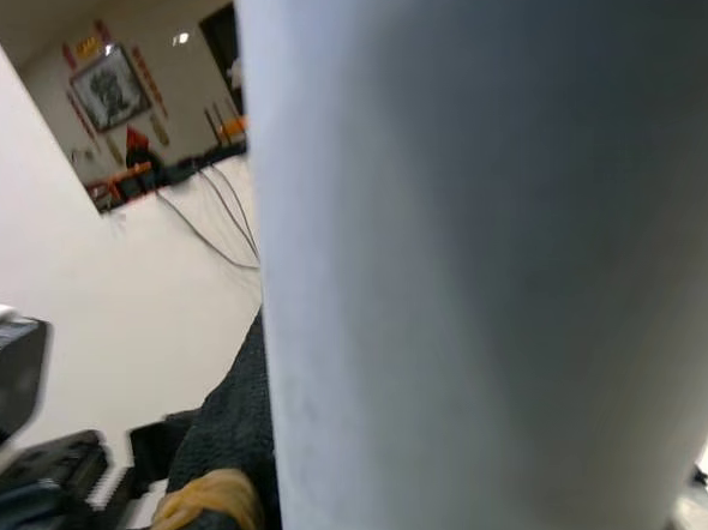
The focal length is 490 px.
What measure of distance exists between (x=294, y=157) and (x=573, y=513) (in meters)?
0.054

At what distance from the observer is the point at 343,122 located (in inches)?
1.87

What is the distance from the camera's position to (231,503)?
0.065 metres

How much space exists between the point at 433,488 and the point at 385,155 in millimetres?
39

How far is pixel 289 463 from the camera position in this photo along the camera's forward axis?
6.5cm

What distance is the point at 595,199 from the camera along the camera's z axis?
0.045 meters

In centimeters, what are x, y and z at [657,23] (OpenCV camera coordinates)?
(2.7, -2.1, 4.2)

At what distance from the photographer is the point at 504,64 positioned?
44 millimetres

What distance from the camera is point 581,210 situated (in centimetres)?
4.5

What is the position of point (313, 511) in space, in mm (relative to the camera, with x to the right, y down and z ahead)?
(-5, 33, 66)

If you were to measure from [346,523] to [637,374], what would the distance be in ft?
0.133

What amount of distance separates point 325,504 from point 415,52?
56mm

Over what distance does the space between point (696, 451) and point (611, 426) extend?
0.019 m

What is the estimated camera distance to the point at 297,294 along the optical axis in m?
0.055

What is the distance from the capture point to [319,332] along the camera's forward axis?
55 millimetres

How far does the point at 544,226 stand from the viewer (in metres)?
0.046

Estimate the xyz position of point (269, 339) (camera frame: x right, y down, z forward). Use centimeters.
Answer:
(-1.0, 0.9, 6.1)

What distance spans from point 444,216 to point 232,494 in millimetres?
48
